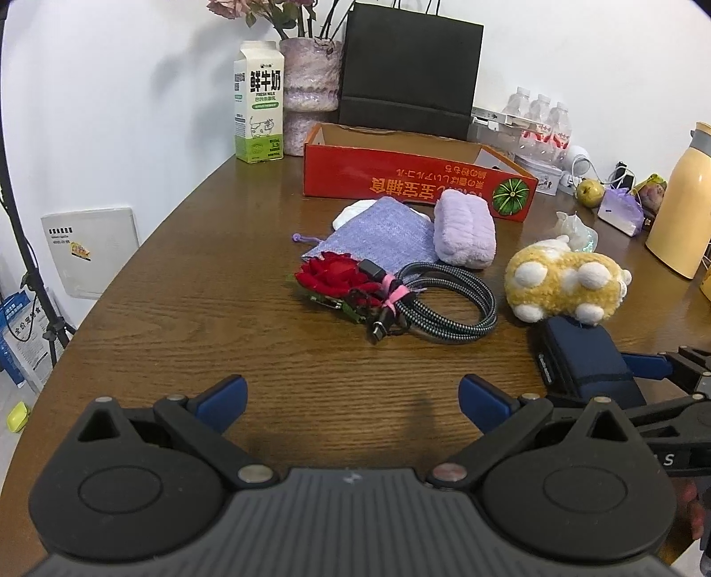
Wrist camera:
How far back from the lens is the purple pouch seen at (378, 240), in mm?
314mm

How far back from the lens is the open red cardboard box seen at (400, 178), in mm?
403mm

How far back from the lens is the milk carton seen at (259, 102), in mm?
488mm

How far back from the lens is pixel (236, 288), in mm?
252mm

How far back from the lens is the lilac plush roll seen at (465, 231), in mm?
280mm

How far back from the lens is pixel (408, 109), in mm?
551mm

